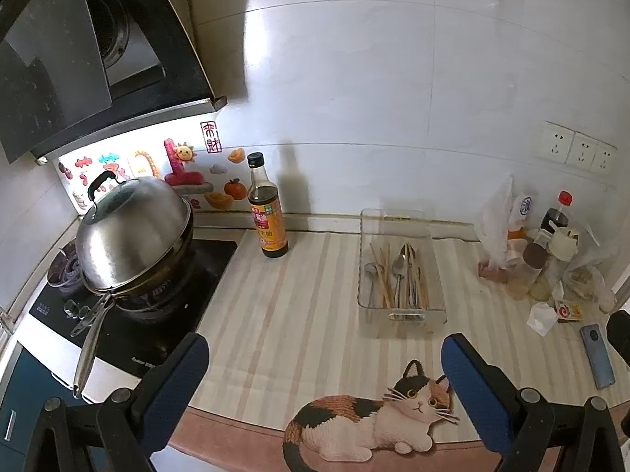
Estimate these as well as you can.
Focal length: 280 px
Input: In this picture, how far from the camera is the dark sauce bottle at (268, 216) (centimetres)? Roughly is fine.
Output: 57 centimetres
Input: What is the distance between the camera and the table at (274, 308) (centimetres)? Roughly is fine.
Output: 55 centimetres
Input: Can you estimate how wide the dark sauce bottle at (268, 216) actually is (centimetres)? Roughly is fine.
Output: 6 centimetres
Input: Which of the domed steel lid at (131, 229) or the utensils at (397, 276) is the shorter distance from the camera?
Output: the domed steel lid
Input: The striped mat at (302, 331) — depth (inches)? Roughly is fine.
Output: 20 inches
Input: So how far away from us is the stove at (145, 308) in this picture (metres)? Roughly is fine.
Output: 0.49 metres
